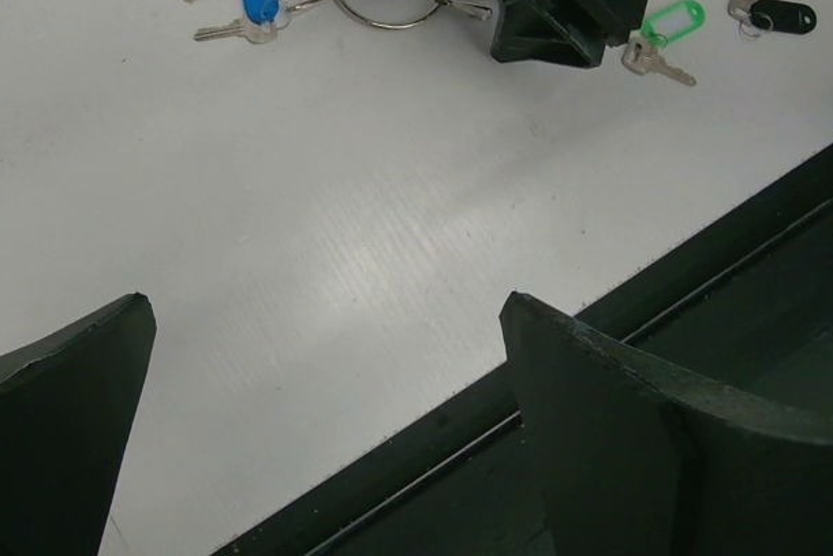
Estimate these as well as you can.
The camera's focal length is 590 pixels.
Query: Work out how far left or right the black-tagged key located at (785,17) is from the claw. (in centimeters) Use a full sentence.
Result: Measured left/right from the fingertips, the black-tagged key located at (785,17) sits 31.3 cm to the right.
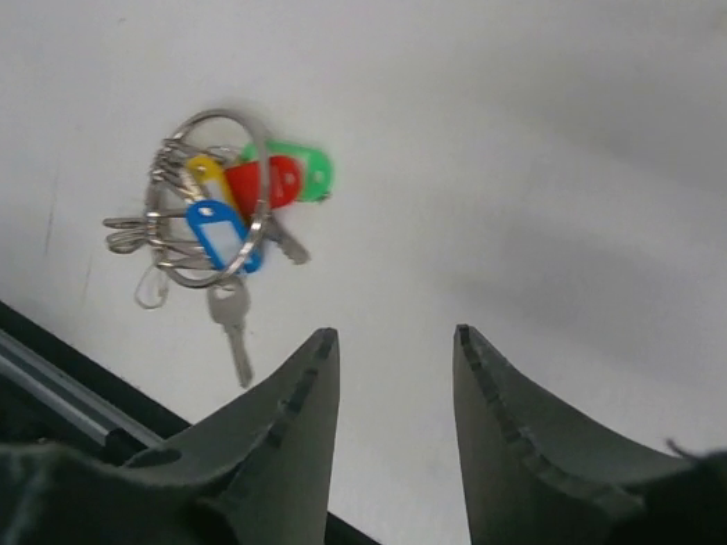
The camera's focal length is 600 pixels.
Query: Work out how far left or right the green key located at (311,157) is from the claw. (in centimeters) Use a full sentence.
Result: Measured left/right from the fingertips, the green key located at (311,157) sits 3.7 cm to the left.
